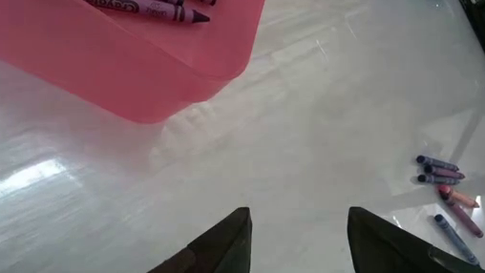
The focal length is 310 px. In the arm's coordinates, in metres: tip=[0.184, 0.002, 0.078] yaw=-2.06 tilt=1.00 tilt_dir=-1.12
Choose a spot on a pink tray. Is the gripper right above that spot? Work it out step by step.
Pink tray: at (144, 65)
Spot straight below the gripper: (195, 246)
Offset right in the picture ~ -0.054 m
Offset up in the picture ~ 0.055 m
Picture right, in the arm's axes = (cos(yaw), sin(yaw)) = (cos(-2.06), sin(-2.06)) = (-0.470, -0.883)
Picture up, in the arm's axes = (-sin(yaw), cos(yaw)) = (0.883, -0.470)
Move = offset right * picture right + offset up * picture up = -0.054 * (-0.470, -0.883) + 0.055 * (0.883, -0.470) = (0.074, 0.022) m
Goal = tip + move = (0.184, 0.002) + (0.074, 0.022) = (0.258, 0.024) m
Length of the move = sqrt(0.074**2 + 0.022**2) = 0.077 m
Lined up (within 0.02 m)? 0.077 >= 0.02, so no
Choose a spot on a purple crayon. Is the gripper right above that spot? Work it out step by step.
Purple crayon: at (157, 11)
Spot straight below the gripper: (195, 246)
Offset right in the picture ~ -0.042 m
Offset up in the picture ~ 0.128 m
Picture right, in the arm's axes = (cos(yaw), sin(yaw)) = (cos(-2.06), sin(-2.06)) = (-0.470, -0.883)
Picture up, in the arm's axes = (-sin(yaw), cos(yaw)) = (0.883, -0.470)
Move = offset right * picture right + offset up * picture up = -0.042 * (-0.470, -0.883) + 0.128 * (0.883, -0.470) = (0.133, -0.023) m
Goal = tip + move = (0.184, 0.002) + (0.133, -0.023) = (0.317, -0.021) m
Length of the move = sqrt(0.133**2 + (-0.023)**2) = 0.135 m
Lined up (within 0.02 m)? 0.135 >= 0.02, so no
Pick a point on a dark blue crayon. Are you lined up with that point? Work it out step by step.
Dark blue crayon: at (426, 178)
Spot straight below the gripper: (195, 246)
Offset right in the picture ~ 0.273 m
Offset up in the picture ~ 0.101 m
Picture right, in the arm's axes = (cos(yaw), sin(yaw)) = (cos(-2.06), sin(-2.06)) = (-0.470, -0.883)
Picture up, in the arm's axes = (-sin(yaw), cos(yaw)) = (0.883, -0.470)
Move = offset right * picture right + offset up * picture up = 0.273 * (-0.470, -0.883) + 0.101 * (0.883, -0.470) = (-0.039, -0.289) m
Goal = tip + move = (0.184, 0.002) + (-0.039, -0.289) = (0.145, -0.287) m
Length of the move = sqrt((-0.039)**2 + (-0.289)**2) = 0.292 m
Lined up (within 0.02 m)? 0.292 >= 0.02, so no
